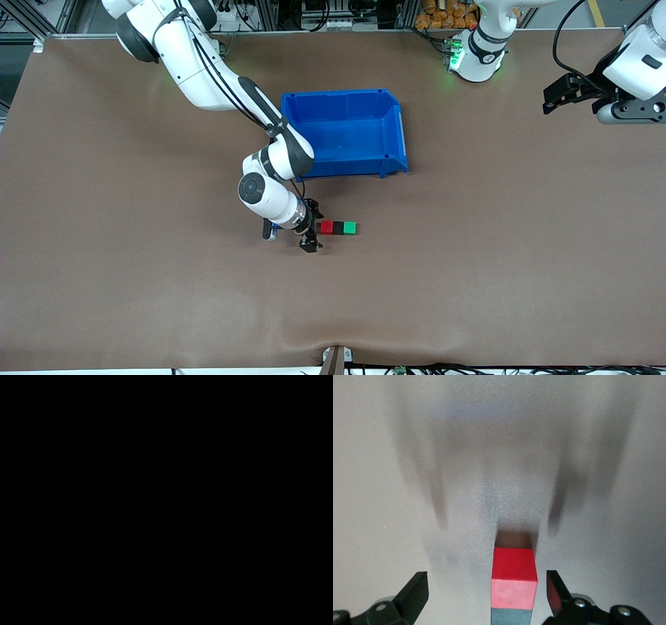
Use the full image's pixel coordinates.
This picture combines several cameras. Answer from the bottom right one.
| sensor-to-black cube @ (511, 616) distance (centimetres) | 16.9 |
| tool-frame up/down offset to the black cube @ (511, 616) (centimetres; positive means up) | -3.8 |
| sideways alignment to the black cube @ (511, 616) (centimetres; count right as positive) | +2.0 |
